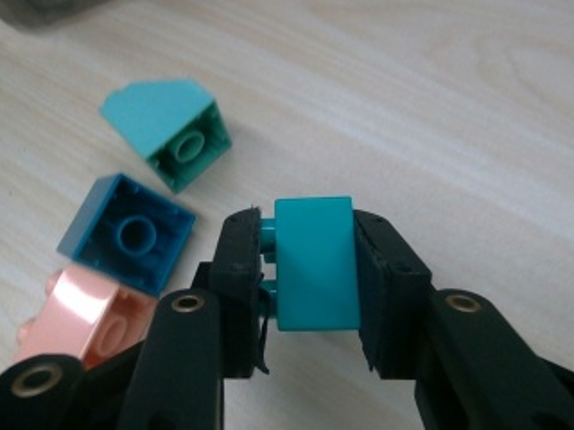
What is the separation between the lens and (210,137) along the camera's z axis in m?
0.152

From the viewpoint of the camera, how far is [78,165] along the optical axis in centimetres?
16.3

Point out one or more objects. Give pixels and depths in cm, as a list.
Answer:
- small teal hard-plastic building brick [316, 264]: 9.2 cm

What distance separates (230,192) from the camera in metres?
0.155

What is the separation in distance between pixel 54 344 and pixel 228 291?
0.070 m

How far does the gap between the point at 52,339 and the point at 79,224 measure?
0.038 m

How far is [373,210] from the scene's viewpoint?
0.486ft

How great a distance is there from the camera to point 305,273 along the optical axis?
0.091 metres

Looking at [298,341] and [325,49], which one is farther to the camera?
[325,49]

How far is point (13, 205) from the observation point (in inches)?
6.25

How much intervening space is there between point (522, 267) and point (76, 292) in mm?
147

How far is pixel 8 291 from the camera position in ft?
0.479

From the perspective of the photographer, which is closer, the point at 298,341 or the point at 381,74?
the point at 298,341

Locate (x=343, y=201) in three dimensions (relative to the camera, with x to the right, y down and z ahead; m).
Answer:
(0.014, -0.003, 0.097)

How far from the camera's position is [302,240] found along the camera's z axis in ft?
0.307

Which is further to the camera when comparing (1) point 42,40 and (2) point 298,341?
(1) point 42,40

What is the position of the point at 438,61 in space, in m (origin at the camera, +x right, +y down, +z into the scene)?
(0.065, -0.066, 0.169)

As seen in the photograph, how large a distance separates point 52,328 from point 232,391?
0.059m
